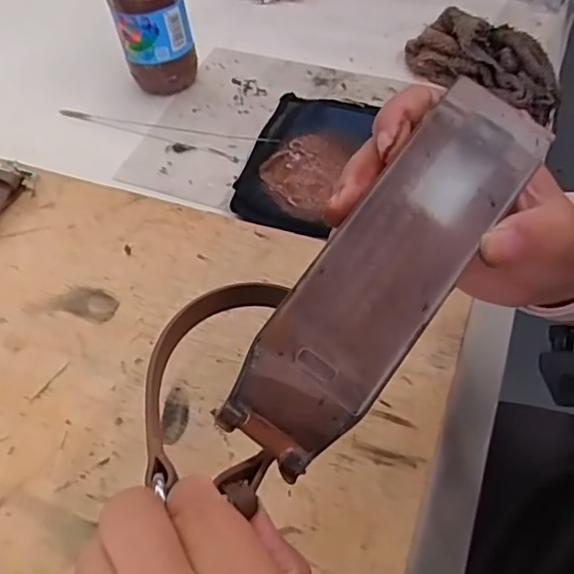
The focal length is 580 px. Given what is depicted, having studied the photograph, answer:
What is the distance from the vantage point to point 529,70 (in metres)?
0.535

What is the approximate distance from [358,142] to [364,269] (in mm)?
336

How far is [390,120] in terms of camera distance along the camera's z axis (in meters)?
0.218

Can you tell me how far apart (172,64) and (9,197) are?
21.3 cm

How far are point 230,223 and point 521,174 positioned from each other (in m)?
0.242

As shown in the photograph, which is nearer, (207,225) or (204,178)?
(207,225)

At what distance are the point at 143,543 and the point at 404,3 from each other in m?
0.650

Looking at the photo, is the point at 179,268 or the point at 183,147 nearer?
the point at 179,268

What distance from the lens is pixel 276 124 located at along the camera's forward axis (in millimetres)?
525

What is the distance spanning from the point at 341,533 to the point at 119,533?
0.167 m

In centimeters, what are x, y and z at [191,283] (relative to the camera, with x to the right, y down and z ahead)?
(-6.5, -0.2, 39.2)

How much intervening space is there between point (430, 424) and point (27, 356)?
0.832ft

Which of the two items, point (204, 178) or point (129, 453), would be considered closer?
point (129, 453)

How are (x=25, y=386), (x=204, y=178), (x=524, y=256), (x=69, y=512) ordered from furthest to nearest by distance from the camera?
(x=204, y=178)
(x=25, y=386)
(x=69, y=512)
(x=524, y=256)

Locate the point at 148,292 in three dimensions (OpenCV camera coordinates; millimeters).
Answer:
(-94, 4, 392)

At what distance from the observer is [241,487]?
0.198 m

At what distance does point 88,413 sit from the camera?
344 mm

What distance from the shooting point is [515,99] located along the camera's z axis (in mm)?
522

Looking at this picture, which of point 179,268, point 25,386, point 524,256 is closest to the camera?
point 524,256

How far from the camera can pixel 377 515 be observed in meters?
0.302

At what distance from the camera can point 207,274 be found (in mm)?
397

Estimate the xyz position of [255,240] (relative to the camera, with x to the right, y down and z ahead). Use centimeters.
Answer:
(-2.2, -3.3, 41.2)

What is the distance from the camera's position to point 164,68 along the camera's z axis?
55.9 centimetres
